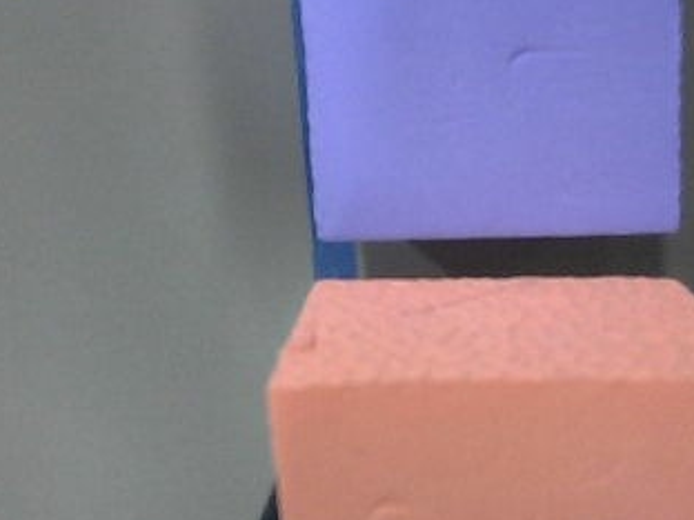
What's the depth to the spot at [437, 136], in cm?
16.7
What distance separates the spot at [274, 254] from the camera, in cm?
23.8
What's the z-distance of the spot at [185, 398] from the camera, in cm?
24.7
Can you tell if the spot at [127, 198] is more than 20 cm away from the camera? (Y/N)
Y
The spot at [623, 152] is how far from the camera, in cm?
16.4
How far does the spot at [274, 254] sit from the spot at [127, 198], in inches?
1.4
